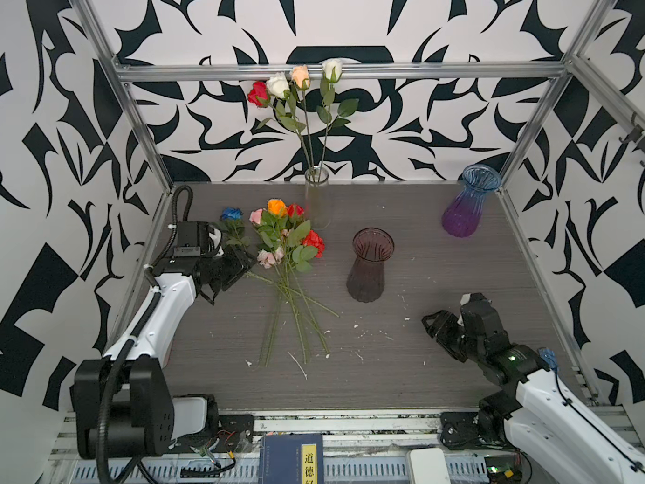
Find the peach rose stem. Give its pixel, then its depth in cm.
(300, 75), 88.8 cm
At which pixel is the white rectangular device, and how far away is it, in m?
(429, 474), 0.664 m
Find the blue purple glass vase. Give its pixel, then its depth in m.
(478, 180), 1.011 m
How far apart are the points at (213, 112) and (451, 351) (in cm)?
91.5
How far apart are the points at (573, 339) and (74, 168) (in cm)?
132.8
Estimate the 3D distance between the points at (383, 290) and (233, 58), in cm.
74.5
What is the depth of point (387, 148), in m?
1.186
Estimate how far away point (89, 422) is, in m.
0.416
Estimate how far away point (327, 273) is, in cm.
100.9
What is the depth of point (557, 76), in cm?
96.5
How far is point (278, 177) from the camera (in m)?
1.282
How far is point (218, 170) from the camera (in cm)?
125.2
